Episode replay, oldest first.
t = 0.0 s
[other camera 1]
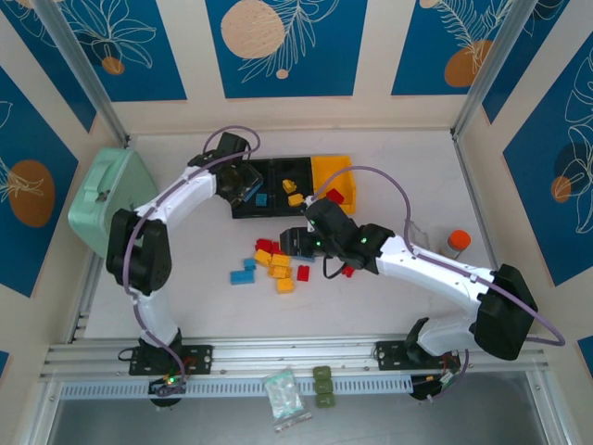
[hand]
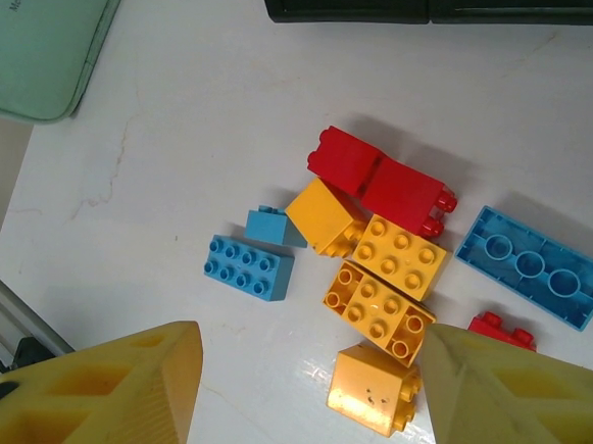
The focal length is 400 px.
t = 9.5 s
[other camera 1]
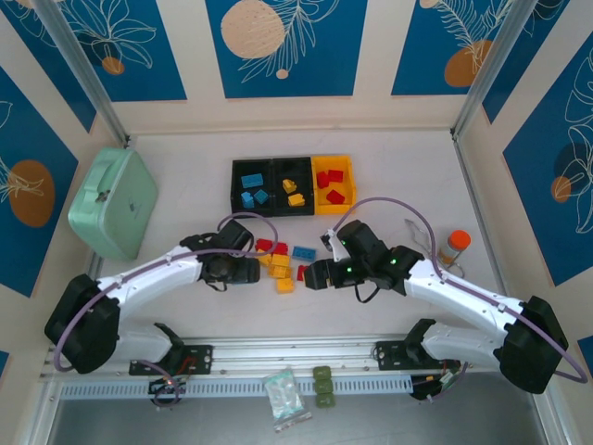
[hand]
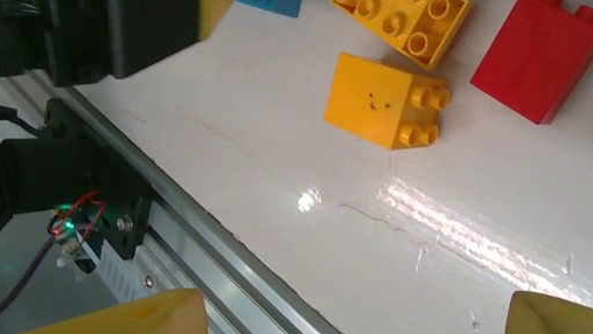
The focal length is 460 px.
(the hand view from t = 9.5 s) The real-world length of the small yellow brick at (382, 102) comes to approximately fifty millimetres.
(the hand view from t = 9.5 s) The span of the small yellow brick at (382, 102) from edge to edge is thirty-two millimetres.
